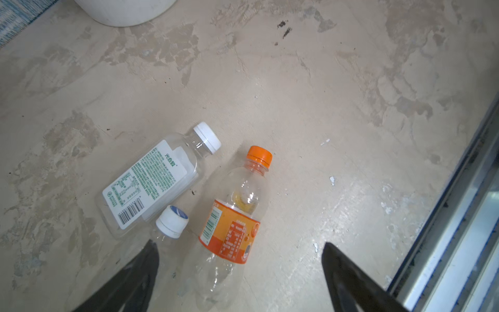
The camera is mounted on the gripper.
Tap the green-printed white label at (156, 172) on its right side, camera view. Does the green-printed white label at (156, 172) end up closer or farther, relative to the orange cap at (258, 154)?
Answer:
farther
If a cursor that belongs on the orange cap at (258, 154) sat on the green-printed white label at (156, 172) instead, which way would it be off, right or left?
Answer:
left
